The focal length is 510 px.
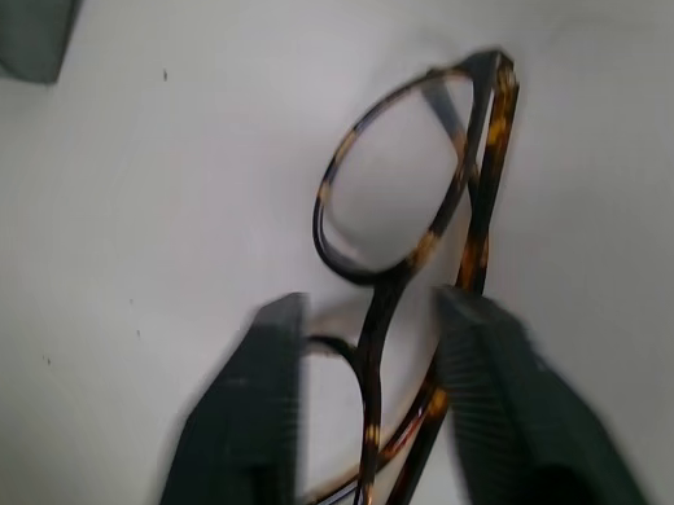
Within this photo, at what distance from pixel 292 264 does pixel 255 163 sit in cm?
3.4

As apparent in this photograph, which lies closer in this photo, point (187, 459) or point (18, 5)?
point (187, 459)

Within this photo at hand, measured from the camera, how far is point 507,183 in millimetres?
127

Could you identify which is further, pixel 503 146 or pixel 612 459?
pixel 503 146

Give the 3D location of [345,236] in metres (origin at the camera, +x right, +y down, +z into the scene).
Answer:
(0.002, -0.004, 0.140)

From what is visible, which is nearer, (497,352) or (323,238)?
(497,352)

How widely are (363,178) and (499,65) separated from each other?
4.4 centimetres

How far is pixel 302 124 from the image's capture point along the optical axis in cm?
15.0

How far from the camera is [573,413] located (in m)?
0.07

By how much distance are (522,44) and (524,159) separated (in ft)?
0.10

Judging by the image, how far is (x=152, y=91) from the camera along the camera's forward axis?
0.17 metres

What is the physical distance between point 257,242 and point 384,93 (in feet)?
0.18

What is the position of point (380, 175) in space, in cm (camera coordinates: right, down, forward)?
(1.2, -2.1, 13.9)

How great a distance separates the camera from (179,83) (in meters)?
0.17

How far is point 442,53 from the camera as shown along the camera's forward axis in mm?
137

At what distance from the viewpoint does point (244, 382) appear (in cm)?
6.9

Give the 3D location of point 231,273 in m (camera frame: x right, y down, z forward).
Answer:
(-0.032, 0.006, 0.152)

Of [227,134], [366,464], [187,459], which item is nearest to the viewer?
[187,459]

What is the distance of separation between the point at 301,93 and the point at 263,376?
0.341ft

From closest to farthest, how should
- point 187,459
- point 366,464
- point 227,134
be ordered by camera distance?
point 187,459
point 366,464
point 227,134

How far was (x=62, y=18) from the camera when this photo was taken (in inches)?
7.16

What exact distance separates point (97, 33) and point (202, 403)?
16.9cm

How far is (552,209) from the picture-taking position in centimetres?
12.2
